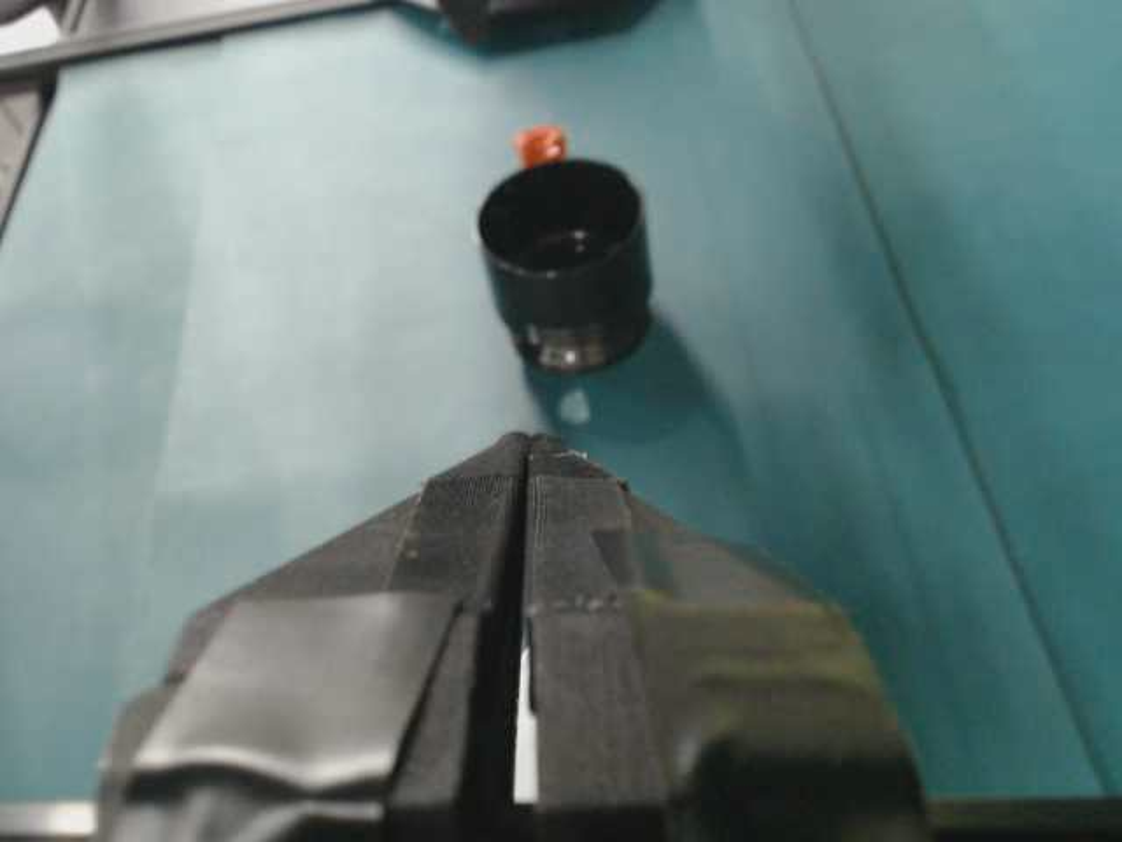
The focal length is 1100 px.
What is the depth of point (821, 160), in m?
0.56
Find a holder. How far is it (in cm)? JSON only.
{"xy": [565, 246], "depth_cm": 51.3}
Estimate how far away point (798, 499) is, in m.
0.43
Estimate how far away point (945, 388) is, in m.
0.46
